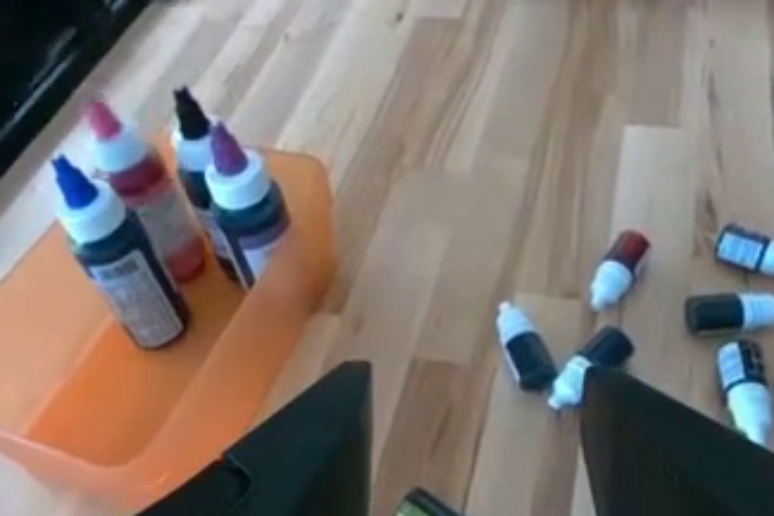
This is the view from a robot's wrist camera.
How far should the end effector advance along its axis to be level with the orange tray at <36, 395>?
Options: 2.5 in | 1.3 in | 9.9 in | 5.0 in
9.9 in
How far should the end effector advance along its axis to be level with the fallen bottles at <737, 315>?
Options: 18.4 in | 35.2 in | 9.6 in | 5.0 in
9.6 in
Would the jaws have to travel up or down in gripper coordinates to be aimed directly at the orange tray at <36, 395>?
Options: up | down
down
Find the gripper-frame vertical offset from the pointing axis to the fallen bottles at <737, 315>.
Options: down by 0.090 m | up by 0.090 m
down by 0.090 m
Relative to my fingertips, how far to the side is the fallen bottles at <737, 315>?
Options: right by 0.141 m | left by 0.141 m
right by 0.141 m
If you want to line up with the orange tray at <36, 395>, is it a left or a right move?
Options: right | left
left
